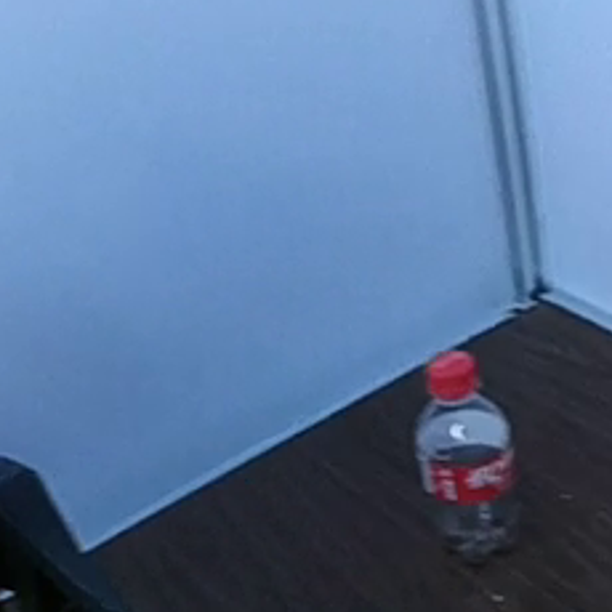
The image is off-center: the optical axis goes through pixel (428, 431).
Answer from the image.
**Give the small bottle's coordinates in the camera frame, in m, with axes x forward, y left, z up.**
(0.583, -0.023, -0.013)

